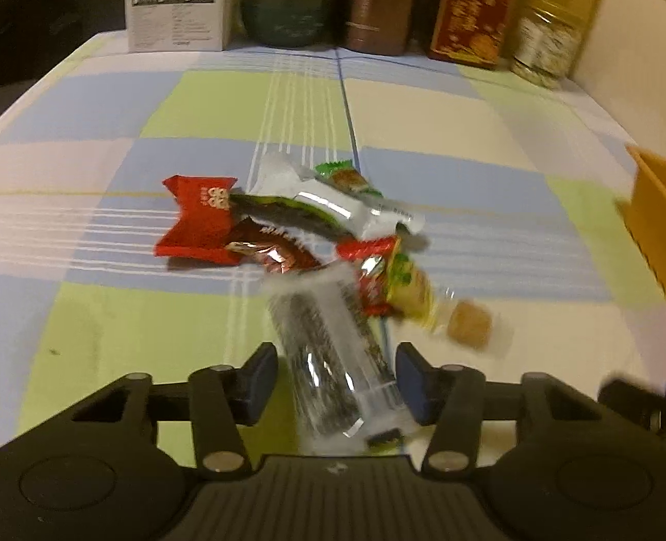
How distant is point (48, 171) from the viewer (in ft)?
0.768

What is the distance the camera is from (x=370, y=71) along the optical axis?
41.2 centimetres

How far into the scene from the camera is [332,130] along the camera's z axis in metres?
0.311

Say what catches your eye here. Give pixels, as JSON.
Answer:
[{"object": "clear-wrapped dark snack bar", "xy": [331, 350]}]

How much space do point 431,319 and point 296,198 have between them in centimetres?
10.1

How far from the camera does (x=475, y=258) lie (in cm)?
23.0

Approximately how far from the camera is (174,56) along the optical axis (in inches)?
15.36

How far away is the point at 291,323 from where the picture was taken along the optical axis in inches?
6.27

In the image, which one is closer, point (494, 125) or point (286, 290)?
point (286, 290)

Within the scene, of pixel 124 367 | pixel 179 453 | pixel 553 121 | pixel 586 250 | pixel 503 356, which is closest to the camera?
pixel 179 453

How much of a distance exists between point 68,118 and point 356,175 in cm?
28.2

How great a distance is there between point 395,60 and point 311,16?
0.125m

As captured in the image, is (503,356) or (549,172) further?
(549,172)

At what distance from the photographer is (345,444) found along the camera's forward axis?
0.134m

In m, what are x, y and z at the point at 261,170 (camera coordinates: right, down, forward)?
(-0.050, -0.069, 0.259)

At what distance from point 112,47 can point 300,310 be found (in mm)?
509

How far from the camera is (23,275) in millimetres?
174

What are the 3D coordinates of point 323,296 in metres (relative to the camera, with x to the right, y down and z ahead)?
(-0.004, 0.011, 0.165)
